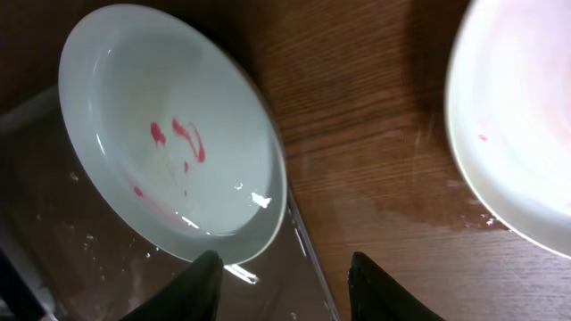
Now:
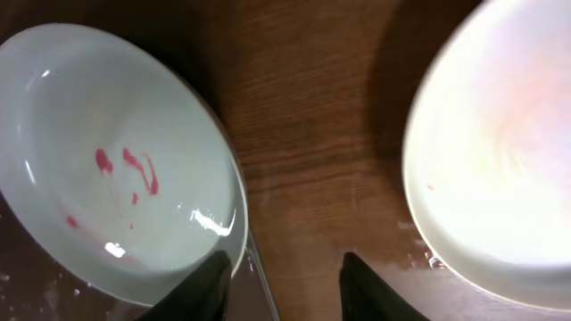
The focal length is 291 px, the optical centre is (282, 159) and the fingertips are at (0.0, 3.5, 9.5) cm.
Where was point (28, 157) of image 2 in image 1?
[100, 131]
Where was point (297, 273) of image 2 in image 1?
[340, 236]
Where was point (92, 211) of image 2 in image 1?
[152, 181]
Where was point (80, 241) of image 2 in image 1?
[146, 209]
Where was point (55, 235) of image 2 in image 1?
[127, 204]
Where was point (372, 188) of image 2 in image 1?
[416, 145]
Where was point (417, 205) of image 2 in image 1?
[467, 159]
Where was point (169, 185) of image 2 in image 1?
[214, 153]
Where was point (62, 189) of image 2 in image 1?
[127, 161]
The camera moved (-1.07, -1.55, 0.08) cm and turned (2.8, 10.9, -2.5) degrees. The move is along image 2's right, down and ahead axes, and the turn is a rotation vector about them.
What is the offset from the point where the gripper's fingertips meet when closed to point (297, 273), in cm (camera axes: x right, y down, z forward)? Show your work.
Same point in image 1: (340, 236)
Lens distortion: small
Corrected for the turn = (340, 236) rotated by (-2.8, -10.9, 2.5) degrees = (281, 251)
Parallax in y = 251 − 273 = -22 px
Pixels from centre = 251 − 159 = 92 px
Depth = (focal length × move down − pixels from centre × move ahead) / parallax = (291 × (-1.55) − 92 × 0.08) / (-22) = (-451.05 − 7.36) / (-22) = -458.41 / (-22) = 20.8 cm
Right of the camera = (x − centre x) × depth / focal length = (297 − 282) × 20.8 / 291 = 1.1 cm
Down from the camera = (y − centre y) × depth / focal length = (273 − 159) × 20.8 / 291 = 8.1 cm
From the fingertips = (right, down, depth) − fingertips = (1.1, 8.1, 20.8) − (0.0, 3.5, 9.5) = (1.1, 4.6, 11.3) cm
Would the fingertips close on that exact spot? no
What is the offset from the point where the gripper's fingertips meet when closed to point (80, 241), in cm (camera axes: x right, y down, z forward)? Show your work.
Same point in image 1: (146, 209)
Lens distortion: small, but the shift is too small to rely on once the turn is undone
Depth ≈ 22.1 cm
Right of the camera ≈ -15.6 cm
Down from the camera ≈ 6.3 cm
From the fingertips = (right, down, depth) − fingertips = (-15.6, 6.3, 22.1) − (0.0, 3.5, 9.5) = (-15.6, 2.8, 12.6) cm
Would the fingertips close on that exact spot? no
